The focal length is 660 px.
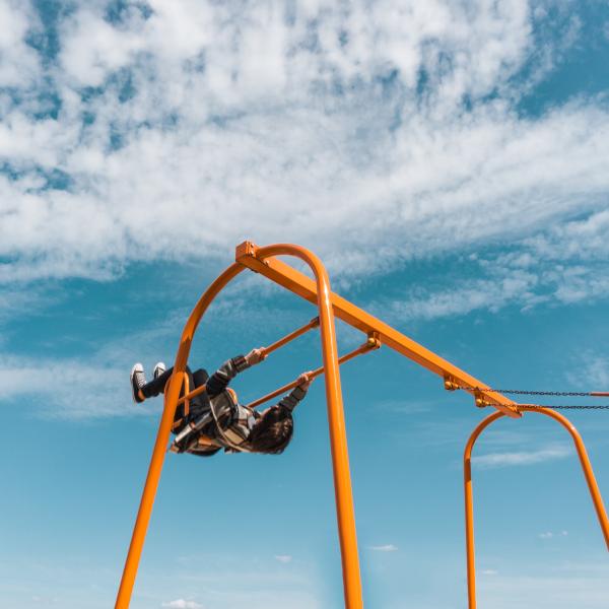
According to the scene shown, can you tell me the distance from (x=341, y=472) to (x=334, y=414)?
0.42m

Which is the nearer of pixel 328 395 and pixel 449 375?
pixel 328 395

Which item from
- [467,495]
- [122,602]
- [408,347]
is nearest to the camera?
[122,602]

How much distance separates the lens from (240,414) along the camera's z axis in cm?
745

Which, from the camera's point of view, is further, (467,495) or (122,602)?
(467,495)

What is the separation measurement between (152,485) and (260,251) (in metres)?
2.78

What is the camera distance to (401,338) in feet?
25.4

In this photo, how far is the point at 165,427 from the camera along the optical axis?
7.40 meters

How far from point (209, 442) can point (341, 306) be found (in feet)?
7.38

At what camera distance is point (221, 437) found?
7.46 meters

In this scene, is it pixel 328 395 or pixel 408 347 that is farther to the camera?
pixel 408 347

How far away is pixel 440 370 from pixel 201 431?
3.06 m

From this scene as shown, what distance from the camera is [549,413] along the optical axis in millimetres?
9156

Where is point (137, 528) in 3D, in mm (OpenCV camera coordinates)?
(-1741, 2334, 6922)

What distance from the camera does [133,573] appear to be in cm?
677

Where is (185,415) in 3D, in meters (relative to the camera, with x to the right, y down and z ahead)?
(-1.37, 1.28, 7.62)

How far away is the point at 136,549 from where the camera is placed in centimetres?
683

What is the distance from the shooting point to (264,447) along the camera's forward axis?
774 centimetres

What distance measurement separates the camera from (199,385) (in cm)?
821

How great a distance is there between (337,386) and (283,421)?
9.00 feet

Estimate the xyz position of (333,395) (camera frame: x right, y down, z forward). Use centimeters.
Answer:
(21, 67, 493)

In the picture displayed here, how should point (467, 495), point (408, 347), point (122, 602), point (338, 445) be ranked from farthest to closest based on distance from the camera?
point (467, 495)
point (408, 347)
point (122, 602)
point (338, 445)

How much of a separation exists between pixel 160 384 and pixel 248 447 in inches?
59.3
